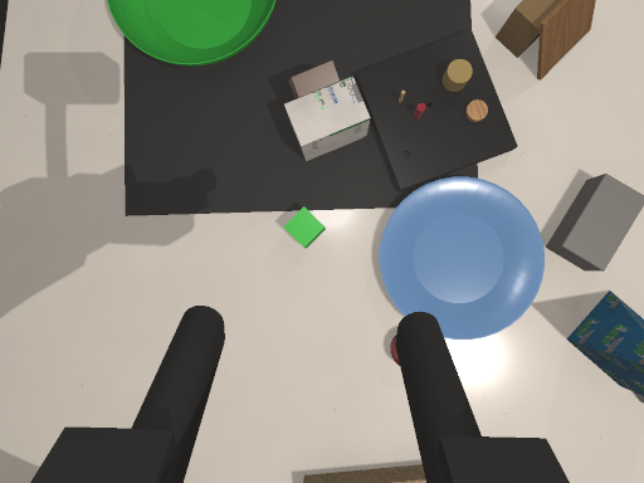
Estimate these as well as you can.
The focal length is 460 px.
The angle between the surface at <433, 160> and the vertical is 90°.
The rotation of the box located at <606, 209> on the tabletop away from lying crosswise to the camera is 58°.
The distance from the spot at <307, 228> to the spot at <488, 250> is 8.1 inches.
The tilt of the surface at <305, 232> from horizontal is 1°.
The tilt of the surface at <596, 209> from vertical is 90°.
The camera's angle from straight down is 3°.
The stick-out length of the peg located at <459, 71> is 1.0 inches.
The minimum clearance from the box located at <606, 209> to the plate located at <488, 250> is 0.4 inches.
